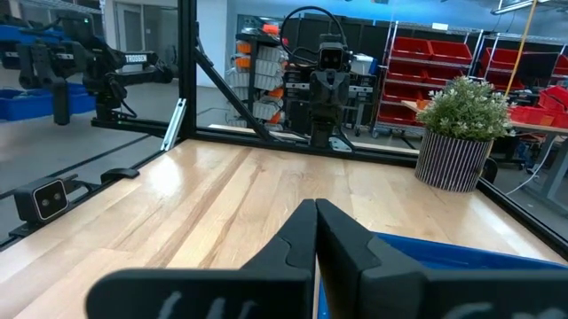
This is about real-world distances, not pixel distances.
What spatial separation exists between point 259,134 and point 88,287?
20.06 inches

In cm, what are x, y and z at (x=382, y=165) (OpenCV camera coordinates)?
(23.9, 1.2, 70.5)

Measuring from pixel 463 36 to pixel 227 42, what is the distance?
3.09 metres

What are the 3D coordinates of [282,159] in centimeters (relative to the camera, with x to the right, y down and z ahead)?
(-0.5, -0.3, 67.7)

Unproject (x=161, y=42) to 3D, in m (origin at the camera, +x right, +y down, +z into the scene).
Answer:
(-1.948, -1.851, 4.491)

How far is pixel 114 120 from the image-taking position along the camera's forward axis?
780 millimetres

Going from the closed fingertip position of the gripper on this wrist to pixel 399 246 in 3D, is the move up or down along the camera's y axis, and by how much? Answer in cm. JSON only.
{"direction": "down", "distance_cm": 9.0}

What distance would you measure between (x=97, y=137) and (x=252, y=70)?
2150mm

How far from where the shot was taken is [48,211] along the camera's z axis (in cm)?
36.3

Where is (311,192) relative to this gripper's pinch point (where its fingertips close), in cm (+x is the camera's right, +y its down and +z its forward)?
(3.9, 4.1, 41.7)

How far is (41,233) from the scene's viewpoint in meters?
0.35

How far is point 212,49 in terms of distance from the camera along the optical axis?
4262mm

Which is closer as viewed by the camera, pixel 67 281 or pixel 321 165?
pixel 67 281

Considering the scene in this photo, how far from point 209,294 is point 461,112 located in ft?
2.04

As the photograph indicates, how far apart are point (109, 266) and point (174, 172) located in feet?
0.85

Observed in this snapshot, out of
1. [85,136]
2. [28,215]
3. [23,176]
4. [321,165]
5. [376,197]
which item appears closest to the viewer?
[28,215]

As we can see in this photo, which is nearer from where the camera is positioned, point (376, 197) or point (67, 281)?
point (67, 281)

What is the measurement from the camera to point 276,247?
0.07m

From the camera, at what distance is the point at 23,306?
25.5 cm

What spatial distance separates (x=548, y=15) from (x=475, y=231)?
454.8cm

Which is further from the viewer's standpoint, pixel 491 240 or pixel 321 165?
pixel 321 165

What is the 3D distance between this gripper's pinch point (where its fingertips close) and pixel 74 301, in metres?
0.28

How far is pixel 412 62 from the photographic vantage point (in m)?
3.42

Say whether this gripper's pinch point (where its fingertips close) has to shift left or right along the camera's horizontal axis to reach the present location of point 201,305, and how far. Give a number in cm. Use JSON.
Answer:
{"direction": "left", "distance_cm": 2.1}

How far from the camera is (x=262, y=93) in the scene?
2.71 metres

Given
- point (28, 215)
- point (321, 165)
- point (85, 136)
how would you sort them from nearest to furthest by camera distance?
point (28, 215) < point (321, 165) < point (85, 136)

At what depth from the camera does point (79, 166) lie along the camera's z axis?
2482 mm
